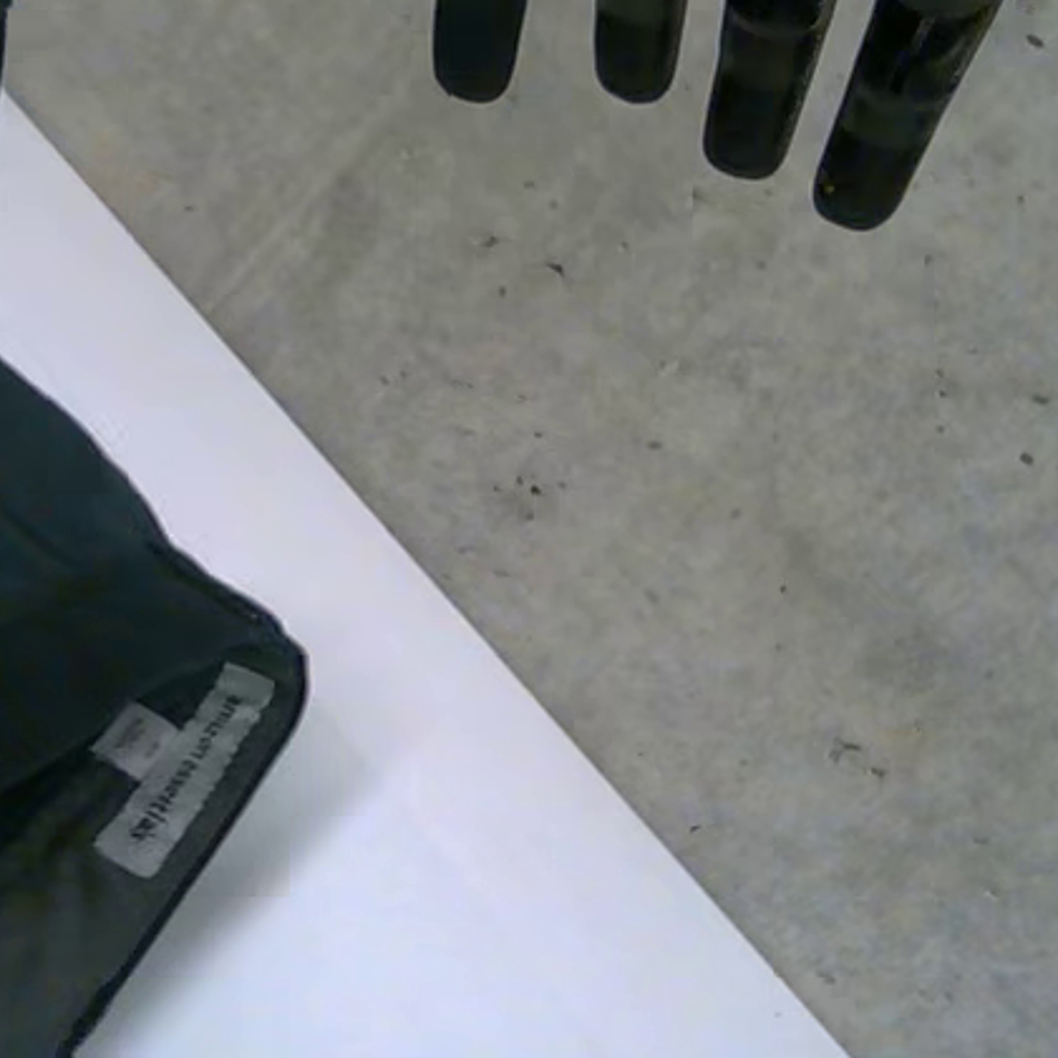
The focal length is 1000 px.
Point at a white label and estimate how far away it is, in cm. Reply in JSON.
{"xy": [162, 807], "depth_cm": 26.3}
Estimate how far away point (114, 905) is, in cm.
23.9
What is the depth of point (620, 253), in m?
0.508
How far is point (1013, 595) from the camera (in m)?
0.461
